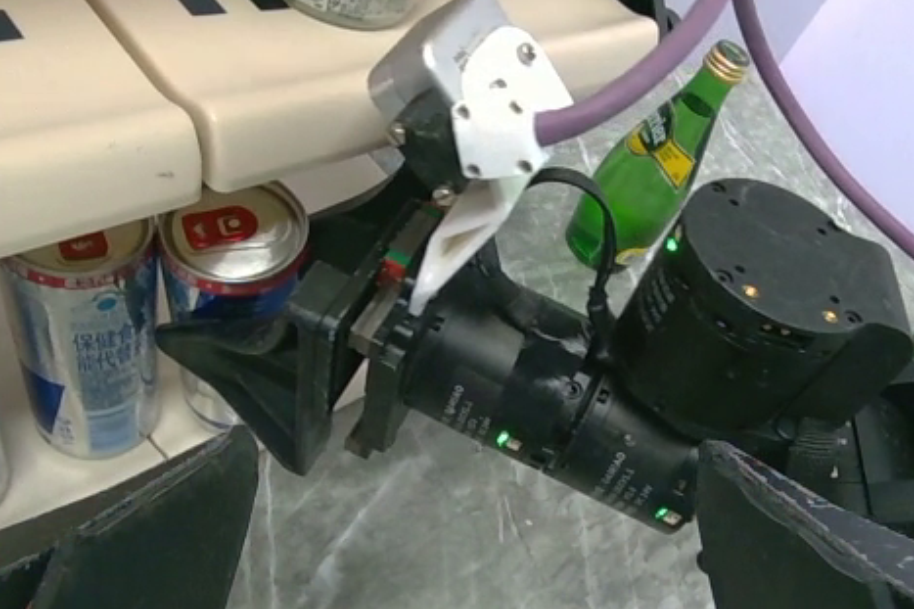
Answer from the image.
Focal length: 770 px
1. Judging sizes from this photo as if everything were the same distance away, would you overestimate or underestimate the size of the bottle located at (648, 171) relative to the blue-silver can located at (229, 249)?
underestimate
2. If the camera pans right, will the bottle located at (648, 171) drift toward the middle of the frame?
yes
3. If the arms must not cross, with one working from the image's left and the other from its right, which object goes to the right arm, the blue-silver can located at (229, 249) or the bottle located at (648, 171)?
the bottle
